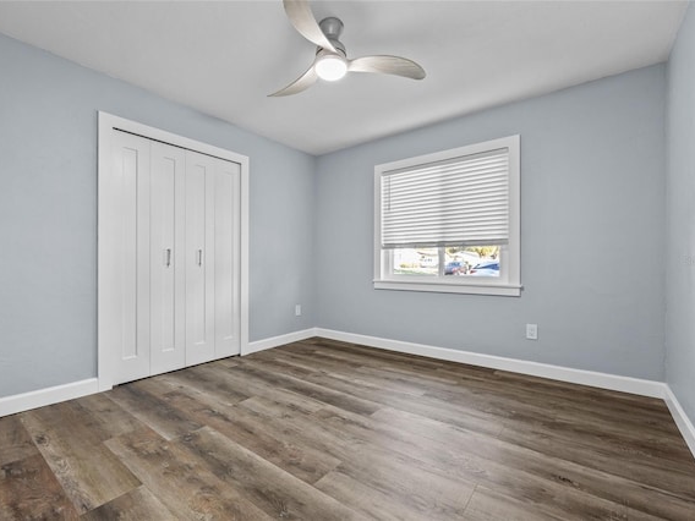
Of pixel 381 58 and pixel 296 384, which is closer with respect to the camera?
pixel 381 58

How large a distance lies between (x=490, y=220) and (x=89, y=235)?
11.5 feet

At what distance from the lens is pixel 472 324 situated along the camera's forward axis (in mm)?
3429

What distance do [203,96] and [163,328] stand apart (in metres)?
2.18

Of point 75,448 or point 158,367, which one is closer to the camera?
point 75,448

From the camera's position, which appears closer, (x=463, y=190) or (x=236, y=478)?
(x=236, y=478)

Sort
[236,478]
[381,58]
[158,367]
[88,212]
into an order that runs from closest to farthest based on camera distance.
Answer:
[236,478] → [381,58] → [88,212] → [158,367]

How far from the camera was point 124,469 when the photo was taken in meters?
1.62

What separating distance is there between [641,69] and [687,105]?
2.85 feet

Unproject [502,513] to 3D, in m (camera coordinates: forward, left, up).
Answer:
(1.39, -0.63, -1.03)

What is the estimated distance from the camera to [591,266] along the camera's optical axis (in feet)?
9.36

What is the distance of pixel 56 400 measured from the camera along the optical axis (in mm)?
2355

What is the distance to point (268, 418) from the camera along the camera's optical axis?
219cm

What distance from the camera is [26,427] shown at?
2.00 metres

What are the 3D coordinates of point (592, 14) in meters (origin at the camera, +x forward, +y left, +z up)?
(2.09, -1.48, 1.49)

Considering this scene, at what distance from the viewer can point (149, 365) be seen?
296 cm

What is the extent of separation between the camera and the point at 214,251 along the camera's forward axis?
350 centimetres

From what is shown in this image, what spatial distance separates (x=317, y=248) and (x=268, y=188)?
111cm

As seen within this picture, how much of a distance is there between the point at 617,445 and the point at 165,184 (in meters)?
3.82

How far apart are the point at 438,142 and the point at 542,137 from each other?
99cm

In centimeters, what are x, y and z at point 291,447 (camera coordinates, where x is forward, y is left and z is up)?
(186, 31, -104)

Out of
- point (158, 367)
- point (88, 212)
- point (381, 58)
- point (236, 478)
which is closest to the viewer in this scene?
point (236, 478)

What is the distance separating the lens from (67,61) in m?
2.45
